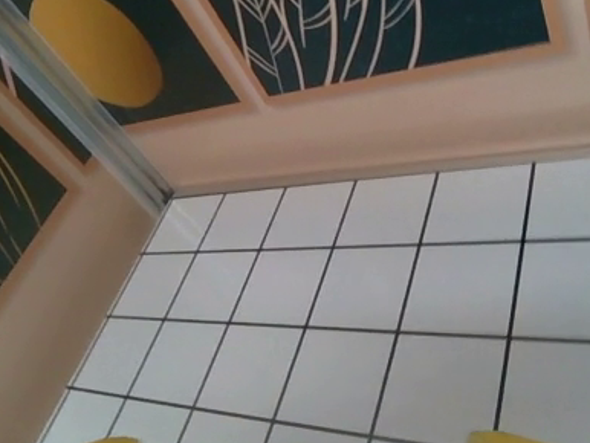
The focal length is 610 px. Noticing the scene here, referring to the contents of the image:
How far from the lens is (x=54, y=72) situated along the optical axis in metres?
0.784

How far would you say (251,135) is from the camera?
77.2 centimetres

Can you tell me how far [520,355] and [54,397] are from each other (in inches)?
21.36

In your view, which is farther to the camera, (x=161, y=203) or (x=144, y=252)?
(x=161, y=203)

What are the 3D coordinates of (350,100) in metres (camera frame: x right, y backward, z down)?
(0.061, -0.669, -0.133)

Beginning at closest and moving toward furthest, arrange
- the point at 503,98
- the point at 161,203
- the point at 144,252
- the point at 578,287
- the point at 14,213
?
the point at 578,287
the point at 503,98
the point at 14,213
the point at 144,252
the point at 161,203

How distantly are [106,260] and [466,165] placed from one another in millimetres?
511

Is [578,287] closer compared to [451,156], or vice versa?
[578,287]

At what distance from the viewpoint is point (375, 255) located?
624mm

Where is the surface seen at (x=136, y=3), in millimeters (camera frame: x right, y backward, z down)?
(-173, -664, -238)

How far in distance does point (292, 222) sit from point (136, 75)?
26.9 cm

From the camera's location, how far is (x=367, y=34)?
1.957ft

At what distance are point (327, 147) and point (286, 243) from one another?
13.3 cm

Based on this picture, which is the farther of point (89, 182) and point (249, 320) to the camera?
point (89, 182)

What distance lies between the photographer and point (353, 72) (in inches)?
25.17

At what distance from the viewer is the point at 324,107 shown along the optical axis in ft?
2.275

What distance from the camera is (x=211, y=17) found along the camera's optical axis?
0.645 meters

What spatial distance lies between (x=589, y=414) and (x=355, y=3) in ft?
1.325

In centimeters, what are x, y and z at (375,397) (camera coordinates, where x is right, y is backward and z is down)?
(6.9, -51.8, 15.3)

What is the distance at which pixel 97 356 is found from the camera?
0.731m

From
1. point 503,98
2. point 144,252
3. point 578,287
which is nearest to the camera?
point 578,287

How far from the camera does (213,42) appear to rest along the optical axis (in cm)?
67.1

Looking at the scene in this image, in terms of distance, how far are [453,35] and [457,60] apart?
0.089 ft
